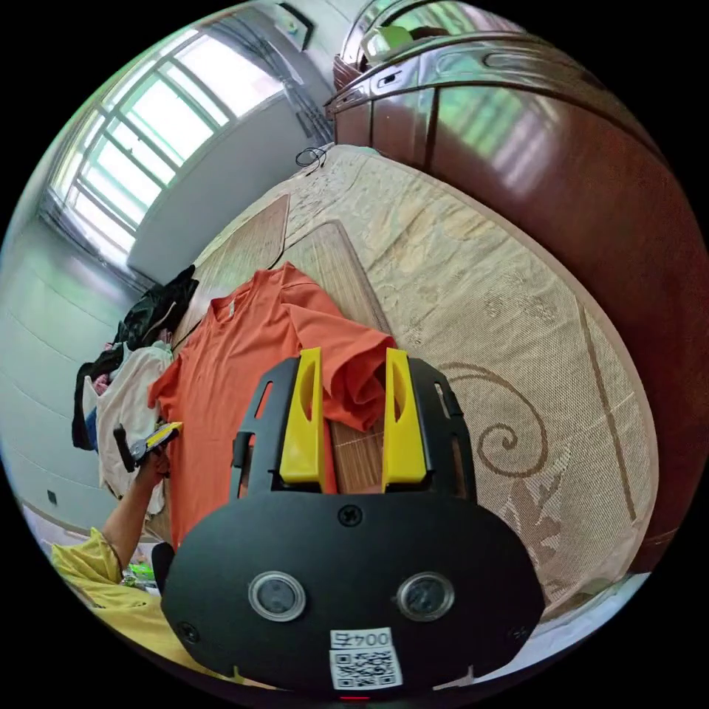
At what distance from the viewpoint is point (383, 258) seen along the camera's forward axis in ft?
1.053

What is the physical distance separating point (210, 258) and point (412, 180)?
1.203 m

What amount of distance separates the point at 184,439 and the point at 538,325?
75.5 centimetres

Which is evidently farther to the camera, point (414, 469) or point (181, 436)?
point (181, 436)

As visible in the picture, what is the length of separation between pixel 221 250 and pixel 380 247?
1033 mm

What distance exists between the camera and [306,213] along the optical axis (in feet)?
1.847

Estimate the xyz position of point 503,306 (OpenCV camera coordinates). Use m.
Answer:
(0.141, -0.052, 0.165)

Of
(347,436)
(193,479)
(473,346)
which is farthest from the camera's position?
(193,479)

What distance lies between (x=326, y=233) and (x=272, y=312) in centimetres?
24.2

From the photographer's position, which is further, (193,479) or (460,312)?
(193,479)

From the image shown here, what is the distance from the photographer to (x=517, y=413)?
14.7 centimetres

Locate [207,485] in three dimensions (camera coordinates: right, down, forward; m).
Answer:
(-0.335, 0.280, 0.334)

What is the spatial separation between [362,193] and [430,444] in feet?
1.829

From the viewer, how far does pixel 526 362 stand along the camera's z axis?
14.3cm

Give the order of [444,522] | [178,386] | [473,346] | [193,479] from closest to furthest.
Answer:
[444,522], [473,346], [193,479], [178,386]

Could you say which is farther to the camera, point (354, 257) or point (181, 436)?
point (181, 436)

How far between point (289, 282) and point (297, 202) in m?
0.527

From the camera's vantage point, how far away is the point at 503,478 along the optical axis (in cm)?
14.6

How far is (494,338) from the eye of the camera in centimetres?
17.3

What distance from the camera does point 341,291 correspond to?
357 millimetres

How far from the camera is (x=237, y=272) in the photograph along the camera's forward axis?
0.620 metres

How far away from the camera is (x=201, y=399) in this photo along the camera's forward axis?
445mm

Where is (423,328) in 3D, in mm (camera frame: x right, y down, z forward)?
(83, -40, 247)
